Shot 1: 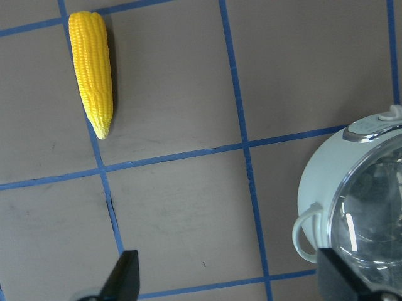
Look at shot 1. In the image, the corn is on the left.
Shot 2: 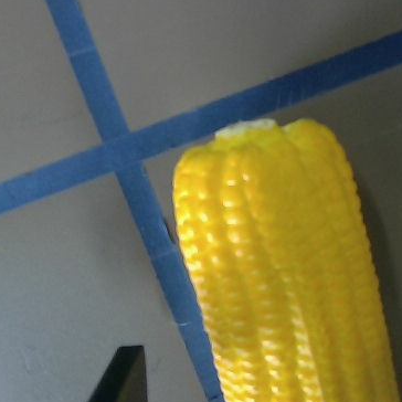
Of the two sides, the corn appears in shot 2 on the right.
